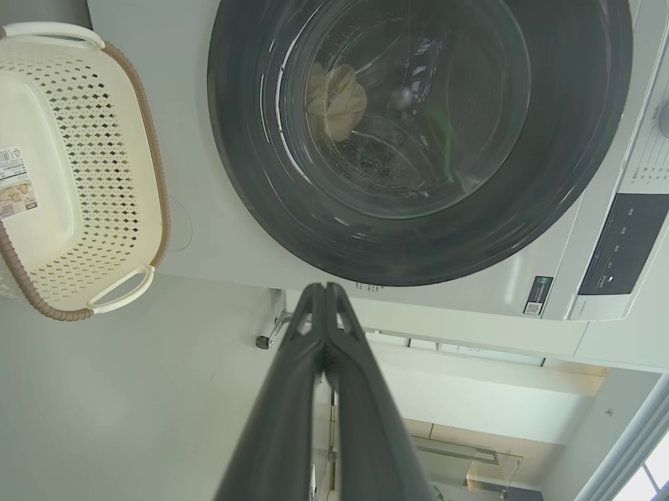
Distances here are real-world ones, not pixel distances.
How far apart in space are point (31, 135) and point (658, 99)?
0.737m

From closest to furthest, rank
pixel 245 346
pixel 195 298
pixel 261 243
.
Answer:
pixel 261 243, pixel 195 298, pixel 245 346

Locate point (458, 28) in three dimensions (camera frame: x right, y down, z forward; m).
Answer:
(0.149, -0.265, 0.397)

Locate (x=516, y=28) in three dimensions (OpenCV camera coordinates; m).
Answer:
(0.203, -0.248, 0.370)

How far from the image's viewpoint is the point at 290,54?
41.7 centimetres

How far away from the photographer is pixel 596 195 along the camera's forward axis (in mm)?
421

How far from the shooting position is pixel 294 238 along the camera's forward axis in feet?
1.558

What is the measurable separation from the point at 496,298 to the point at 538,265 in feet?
0.240

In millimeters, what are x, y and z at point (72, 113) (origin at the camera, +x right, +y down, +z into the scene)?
(-340, -178, 415)

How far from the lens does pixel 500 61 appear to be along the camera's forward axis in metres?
0.395

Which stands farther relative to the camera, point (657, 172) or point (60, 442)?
point (60, 442)

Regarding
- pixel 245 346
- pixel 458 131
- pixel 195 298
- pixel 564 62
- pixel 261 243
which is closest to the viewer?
pixel 564 62

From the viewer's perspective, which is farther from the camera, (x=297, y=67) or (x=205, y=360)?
(x=205, y=360)

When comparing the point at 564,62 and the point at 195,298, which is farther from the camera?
the point at 195,298

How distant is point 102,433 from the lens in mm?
563

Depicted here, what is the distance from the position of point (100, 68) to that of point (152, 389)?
1.998ft

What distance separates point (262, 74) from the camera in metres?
0.412

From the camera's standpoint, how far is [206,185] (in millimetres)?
506

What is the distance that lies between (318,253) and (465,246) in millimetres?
196

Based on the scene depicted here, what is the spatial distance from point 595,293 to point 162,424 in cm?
85.8

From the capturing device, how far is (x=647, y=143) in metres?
0.390

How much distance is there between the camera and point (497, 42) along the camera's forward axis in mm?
384

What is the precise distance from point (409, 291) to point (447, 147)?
8.46 inches
